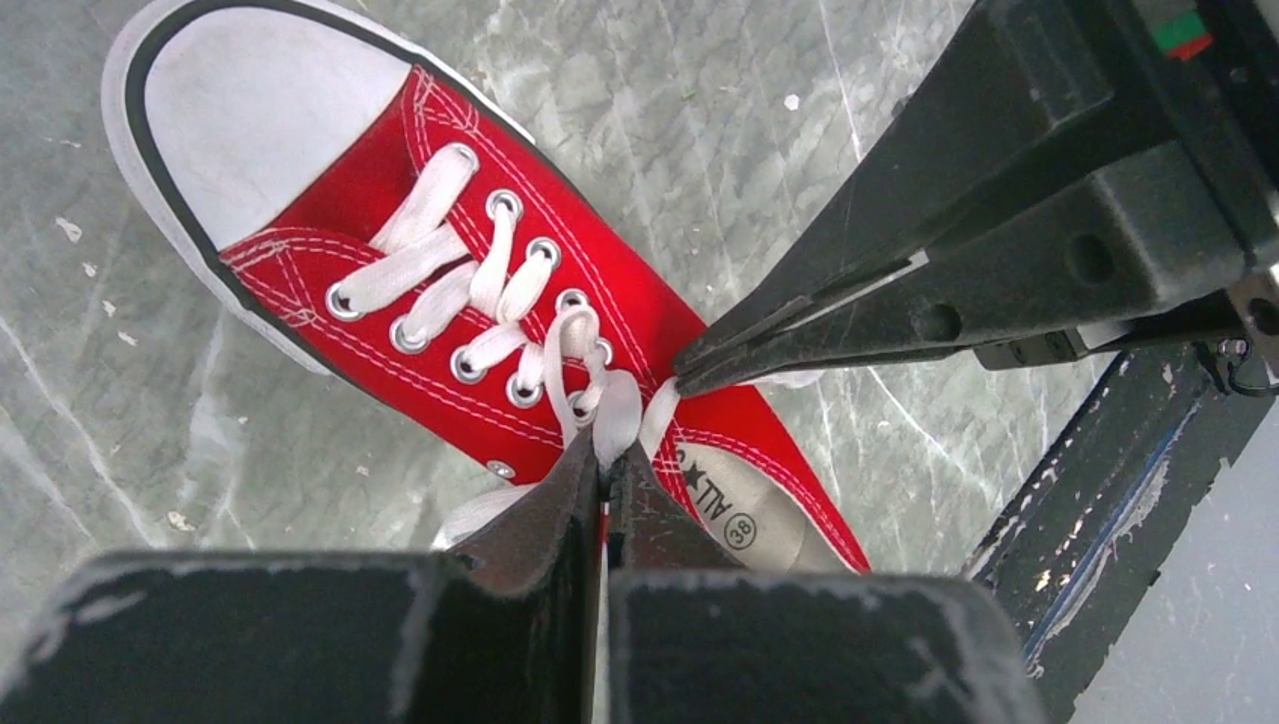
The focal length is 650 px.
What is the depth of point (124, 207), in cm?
17.2
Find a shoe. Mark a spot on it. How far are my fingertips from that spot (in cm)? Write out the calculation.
Where the fingertips would meet: at (611, 442), depth: about 14.9 cm
Shoe: at (353, 196), depth: about 15.7 cm
Ahead = object depth - fingertip depth = 15.7 - 14.9 = 0.8 cm
Right of the fingertips: about -6.3 cm
Down from the fingertips: about -5.8 cm
Total distance = sqrt(ahead^2 + right^2 + down^2) = sqrt(0.8^2 + (-6.3)^2 + (-5.8)^2) = 8.6 cm
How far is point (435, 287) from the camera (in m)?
0.163
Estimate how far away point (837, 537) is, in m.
0.205
